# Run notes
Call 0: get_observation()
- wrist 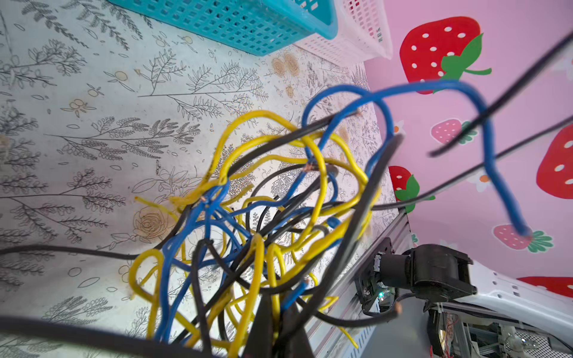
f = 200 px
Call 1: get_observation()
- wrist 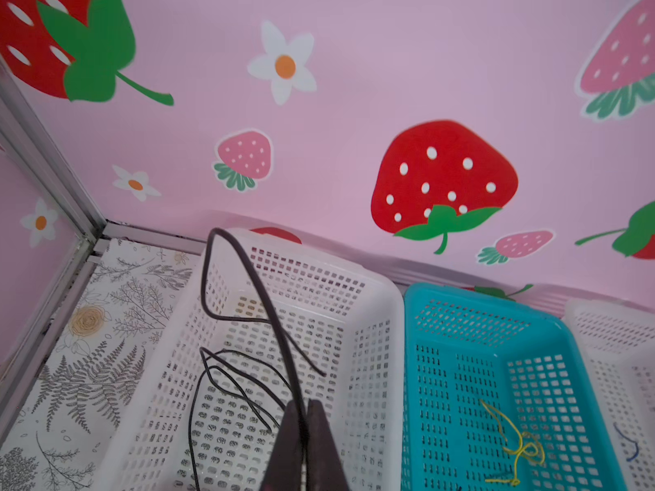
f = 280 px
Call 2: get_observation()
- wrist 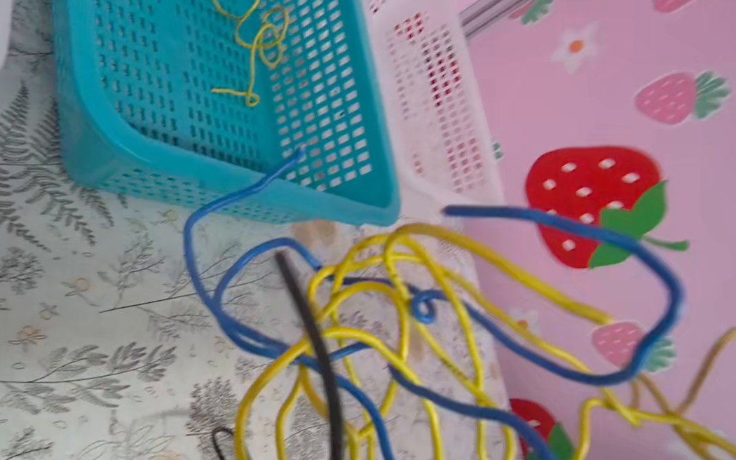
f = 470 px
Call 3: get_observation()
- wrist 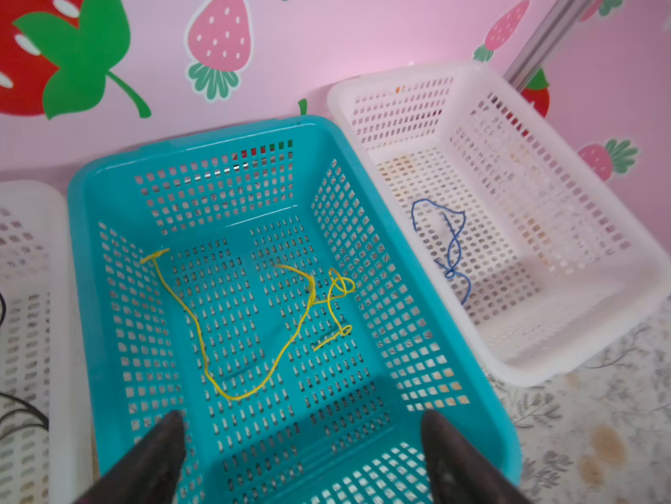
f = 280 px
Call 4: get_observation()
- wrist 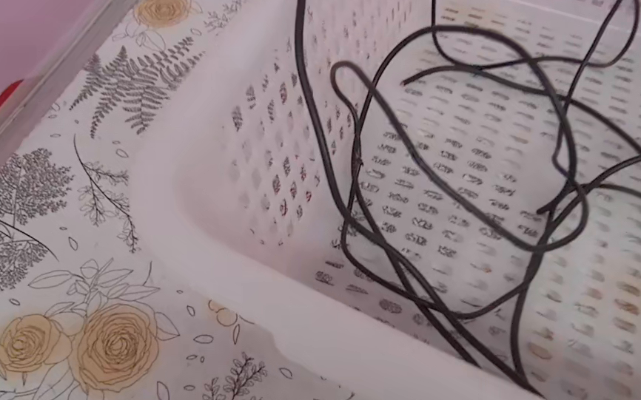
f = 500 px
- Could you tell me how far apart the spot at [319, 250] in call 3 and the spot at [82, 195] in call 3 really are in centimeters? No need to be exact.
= 24
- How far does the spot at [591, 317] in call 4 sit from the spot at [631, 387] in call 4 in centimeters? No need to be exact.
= 3
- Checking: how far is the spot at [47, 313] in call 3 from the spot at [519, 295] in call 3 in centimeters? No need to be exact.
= 55
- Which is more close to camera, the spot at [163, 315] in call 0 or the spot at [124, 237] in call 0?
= spot at [163, 315] in call 0
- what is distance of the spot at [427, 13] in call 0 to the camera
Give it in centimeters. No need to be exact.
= 54
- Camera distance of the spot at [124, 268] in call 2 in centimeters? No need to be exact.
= 28
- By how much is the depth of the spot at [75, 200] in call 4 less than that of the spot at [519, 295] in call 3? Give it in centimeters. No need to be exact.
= 14
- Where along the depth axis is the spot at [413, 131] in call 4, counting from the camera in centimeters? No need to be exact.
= 29
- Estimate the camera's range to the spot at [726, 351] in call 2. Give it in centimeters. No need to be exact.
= 68
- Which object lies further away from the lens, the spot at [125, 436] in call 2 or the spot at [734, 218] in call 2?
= spot at [734, 218] in call 2
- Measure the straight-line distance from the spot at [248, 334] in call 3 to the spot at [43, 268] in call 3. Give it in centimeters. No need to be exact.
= 22
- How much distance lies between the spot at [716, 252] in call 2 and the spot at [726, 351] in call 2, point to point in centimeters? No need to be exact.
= 12
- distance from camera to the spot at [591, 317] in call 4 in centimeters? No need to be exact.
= 23
